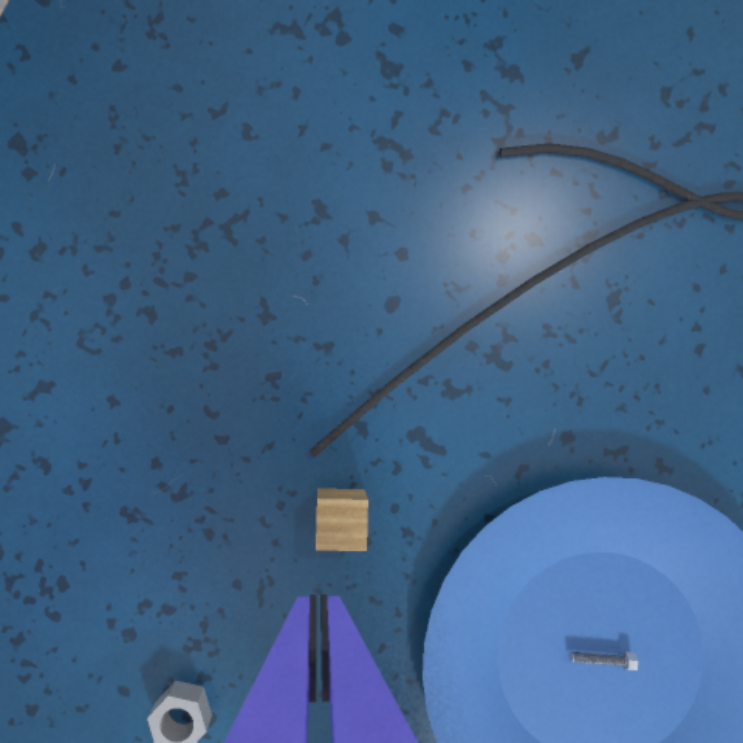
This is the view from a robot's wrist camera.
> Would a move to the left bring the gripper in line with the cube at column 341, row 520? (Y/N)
N
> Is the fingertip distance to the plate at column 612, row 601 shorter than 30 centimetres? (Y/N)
Y
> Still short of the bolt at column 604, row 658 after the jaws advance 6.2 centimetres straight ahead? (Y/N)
Y
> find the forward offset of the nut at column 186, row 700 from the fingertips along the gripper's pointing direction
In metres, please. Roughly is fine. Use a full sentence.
The axial distance from the jaws to the nut at column 186, row 700 is 0.13 metres.
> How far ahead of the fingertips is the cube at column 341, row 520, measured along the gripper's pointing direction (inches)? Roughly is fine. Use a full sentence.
The forward distance from the fingertips along the tool axis to the cube at column 341, row 520 is 5 inches.
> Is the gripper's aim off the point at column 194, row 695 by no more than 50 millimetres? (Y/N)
N
